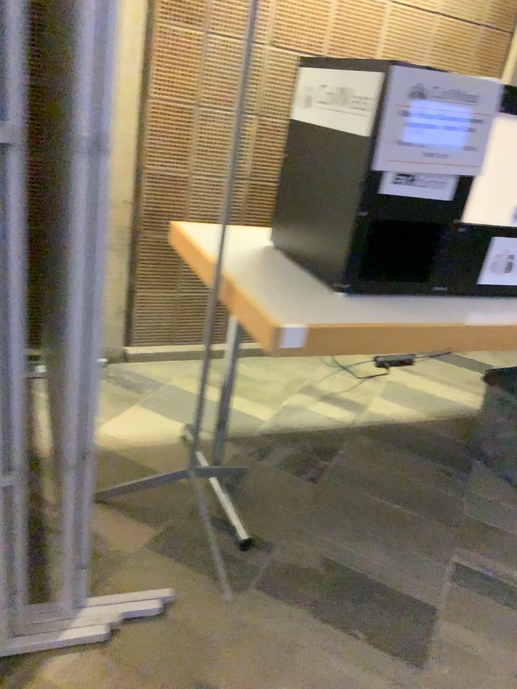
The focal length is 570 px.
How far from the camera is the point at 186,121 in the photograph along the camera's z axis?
2.21 meters

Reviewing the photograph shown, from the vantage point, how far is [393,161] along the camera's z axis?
50.8 inches

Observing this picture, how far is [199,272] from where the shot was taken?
147 cm

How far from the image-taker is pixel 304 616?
4.63 ft

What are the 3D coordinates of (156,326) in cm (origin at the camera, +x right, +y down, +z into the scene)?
(-44, -5, 251)

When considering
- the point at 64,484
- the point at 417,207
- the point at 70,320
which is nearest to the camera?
the point at 70,320

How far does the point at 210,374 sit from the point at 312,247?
1.07 m

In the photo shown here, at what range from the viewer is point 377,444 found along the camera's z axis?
221cm

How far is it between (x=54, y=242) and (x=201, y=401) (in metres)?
0.68

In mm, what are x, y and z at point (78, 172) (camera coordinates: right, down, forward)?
(-281, -258, 898)

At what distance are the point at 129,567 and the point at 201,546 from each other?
0.68 feet

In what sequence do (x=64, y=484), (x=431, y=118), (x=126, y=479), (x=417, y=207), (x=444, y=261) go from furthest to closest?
1. (x=126, y=479)
2. (x=444, y=261)
3. (x=417, y=207)
4. (x=431, y=118)
5. (x=64, y=484)

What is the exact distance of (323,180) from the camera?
1.36 m

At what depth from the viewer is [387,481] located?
78.5 inches

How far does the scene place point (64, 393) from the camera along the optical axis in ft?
3.60

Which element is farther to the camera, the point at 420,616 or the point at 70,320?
the point at 420,616

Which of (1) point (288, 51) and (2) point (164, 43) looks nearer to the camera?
(2) point (164, 43)

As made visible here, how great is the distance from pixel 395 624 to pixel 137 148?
5.91ft

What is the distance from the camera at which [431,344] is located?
1.32m

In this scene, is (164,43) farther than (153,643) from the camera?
Yes

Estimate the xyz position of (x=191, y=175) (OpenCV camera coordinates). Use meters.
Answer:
(-0.27, -0.65, 2.31)

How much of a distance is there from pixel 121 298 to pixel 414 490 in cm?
136

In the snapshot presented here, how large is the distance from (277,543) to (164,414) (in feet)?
2.32
